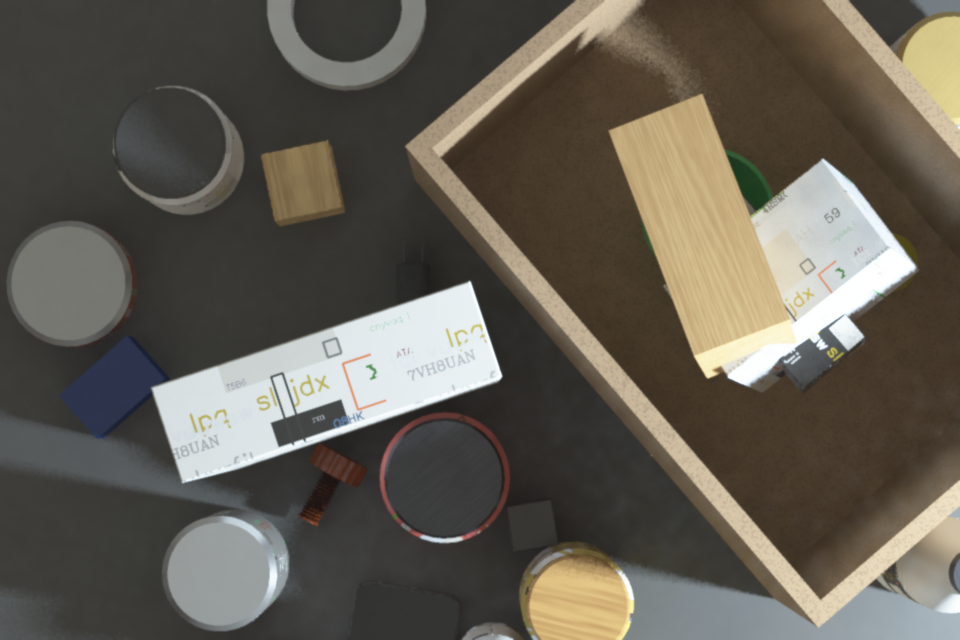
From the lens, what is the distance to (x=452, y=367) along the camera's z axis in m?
1.372

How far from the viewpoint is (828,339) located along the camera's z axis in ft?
5.129

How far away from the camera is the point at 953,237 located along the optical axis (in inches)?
65.59

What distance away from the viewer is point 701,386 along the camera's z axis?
170.0 cm

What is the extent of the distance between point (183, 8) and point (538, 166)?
0.269 metres

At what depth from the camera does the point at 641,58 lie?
170.8cm

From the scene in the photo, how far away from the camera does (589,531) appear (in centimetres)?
170.0

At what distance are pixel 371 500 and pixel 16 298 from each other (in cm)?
27.7

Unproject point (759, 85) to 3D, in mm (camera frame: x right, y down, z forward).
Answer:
(193, -162, 1707)

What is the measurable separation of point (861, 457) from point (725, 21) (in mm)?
315

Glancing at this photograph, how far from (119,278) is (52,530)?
0.598ft

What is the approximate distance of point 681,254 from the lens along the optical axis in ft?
4.901

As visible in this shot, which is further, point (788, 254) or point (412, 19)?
point (412, 19)

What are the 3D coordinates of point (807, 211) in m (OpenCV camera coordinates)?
(0.203, -0.067, 1.537)

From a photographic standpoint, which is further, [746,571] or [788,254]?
[746,571]

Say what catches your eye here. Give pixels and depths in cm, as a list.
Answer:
- jar (575,595): 159.2 cm
- block (114,387): 167.0 cm

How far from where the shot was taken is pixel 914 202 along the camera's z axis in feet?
5.547
